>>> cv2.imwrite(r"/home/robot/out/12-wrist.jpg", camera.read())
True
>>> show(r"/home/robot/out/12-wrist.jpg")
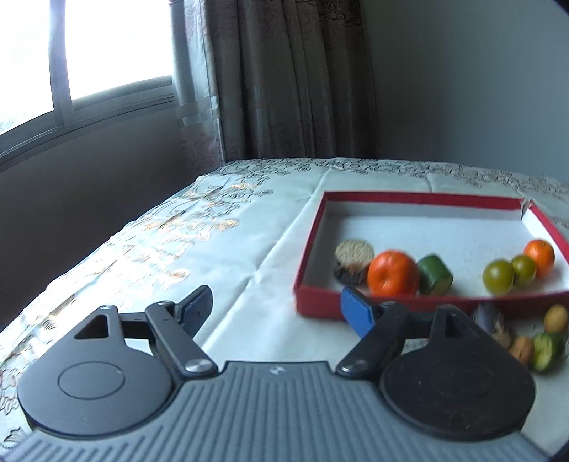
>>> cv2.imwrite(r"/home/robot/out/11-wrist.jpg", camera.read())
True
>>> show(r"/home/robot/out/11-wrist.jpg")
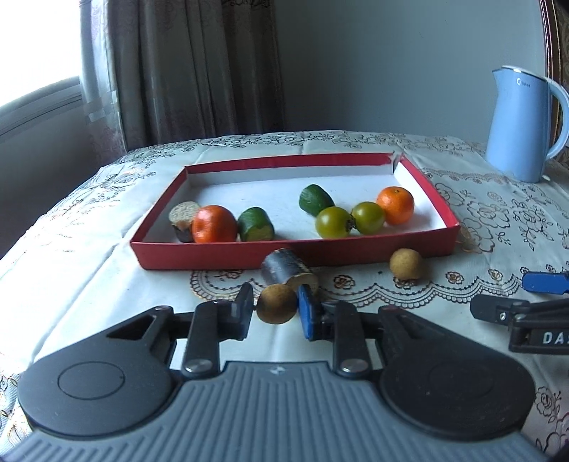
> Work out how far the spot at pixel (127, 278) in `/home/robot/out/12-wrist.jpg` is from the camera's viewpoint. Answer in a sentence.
The spot at pixel (127, 278) in `/home/robot/out/12-wrist.jpg` is at a depth of 28.1 centimeters.
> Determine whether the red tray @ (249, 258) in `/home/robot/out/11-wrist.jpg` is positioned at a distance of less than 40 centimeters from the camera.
Yes
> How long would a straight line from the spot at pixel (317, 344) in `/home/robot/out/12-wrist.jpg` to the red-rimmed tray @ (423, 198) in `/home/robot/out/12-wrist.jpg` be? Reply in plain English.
Straight-line distance, the spot at pixel (317, 344) in `/home/robot/out/12-wrist.jpg` to the red-rimmed tray @ (423, 198) in `/home/robot/out/12-wrist.jpg`: 24.1 centimeters.
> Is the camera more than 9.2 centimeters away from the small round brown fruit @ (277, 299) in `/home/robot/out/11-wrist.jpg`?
Yes
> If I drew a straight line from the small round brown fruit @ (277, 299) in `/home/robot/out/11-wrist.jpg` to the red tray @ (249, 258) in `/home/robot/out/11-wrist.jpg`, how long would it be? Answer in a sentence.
A string stretched from the small round brown fruit @ (277, 299) in `/home/robot/out/11-wrist.jpg` to the red tray @ (249, 258) in `/home/robot/out/11-wrist.jpg` would measure 9.0 centimeters.
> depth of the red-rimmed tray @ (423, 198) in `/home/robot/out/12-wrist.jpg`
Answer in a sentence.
From the lens, the red-rimmed tray @ (423, 198) in `/home/robot/out/12-wrist.jpg` is about 31.0 centimeters away.
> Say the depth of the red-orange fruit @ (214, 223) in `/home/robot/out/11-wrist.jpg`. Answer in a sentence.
The camera sees the red-orange fruit @ (214, 223) in `/home/robot/out/11-wrist.jpg` at a depth of 22.8 centimeters.
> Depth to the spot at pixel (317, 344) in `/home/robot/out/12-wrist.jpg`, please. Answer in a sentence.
The spot at pixel (317, 344) in `/home/robot/out/12-wrist.jpg` has a depth from the camera of 18.4 centimeters.
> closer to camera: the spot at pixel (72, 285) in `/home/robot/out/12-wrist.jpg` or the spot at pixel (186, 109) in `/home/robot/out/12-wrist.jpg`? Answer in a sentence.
Comparing how far the spot at pixel (72, 285) in `/home/robot/out/12-wrist.jpg` and the spot at pixel (186, 109) in `/home/robot/out/12-wrist.jpg` are from the camera, the nearer is the spot at pixel (72, 285) in `/home/robot/out/12-wrist.jpg`.
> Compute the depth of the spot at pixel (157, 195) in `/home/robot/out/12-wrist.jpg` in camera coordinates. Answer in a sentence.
The distance from the camera to the spot at pixel (157, 195) in `/home/robot/out/12-wrist.jpg` is 77.7 centimeters.
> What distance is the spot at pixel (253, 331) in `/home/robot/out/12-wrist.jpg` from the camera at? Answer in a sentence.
The camera's distance to the spot at pixel (253, 331) in `/home/robot/out/12-wrist.jpg` comes out to 20.3 centimeters.
